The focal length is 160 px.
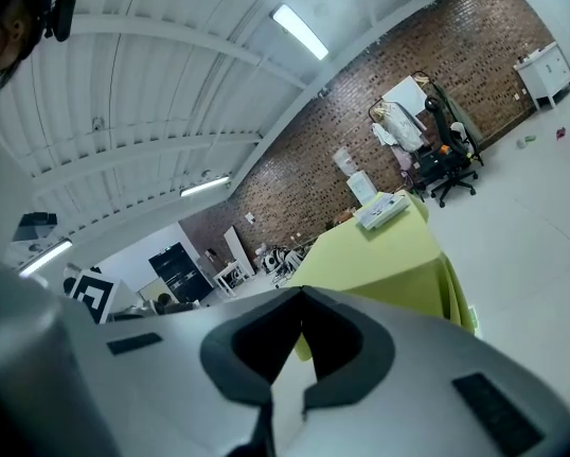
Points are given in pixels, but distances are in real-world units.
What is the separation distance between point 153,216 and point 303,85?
3.958 meters

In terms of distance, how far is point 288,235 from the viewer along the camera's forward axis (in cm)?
402.7

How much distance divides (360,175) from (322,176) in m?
0.817

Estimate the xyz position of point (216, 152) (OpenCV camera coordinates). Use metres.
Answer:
(-1.410, -1.505, 2.930)

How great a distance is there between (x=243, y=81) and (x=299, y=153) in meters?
1.625

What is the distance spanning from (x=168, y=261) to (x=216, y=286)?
106.02 inches

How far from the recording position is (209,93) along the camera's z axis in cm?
156.3

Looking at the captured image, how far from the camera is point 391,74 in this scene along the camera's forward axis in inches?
57.22

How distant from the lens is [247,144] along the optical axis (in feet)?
11.323

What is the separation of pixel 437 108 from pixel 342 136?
1.547 metres

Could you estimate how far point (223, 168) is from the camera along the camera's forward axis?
370.7cm

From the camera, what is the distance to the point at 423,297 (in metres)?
0.277

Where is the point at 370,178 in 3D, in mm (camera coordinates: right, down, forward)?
(1440, -828, 2404)

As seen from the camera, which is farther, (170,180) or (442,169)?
(170,180)

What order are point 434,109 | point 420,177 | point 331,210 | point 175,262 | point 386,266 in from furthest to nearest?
point 175,262 → point 331,210 → point 420,177 → point 434,109 → point 386,266

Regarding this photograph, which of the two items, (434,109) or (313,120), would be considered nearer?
(434,109)

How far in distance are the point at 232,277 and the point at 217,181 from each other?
373.6cm

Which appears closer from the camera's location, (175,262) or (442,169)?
(442,169)

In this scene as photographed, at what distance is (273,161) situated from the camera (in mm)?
3311

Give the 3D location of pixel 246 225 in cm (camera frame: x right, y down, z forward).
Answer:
(-115.4, -8.6, 477.0)

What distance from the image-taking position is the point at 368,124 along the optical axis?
203.4cm

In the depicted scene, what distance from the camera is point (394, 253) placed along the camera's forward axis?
14.53 inches

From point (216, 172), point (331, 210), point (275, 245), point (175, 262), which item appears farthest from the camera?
point (175, 262)
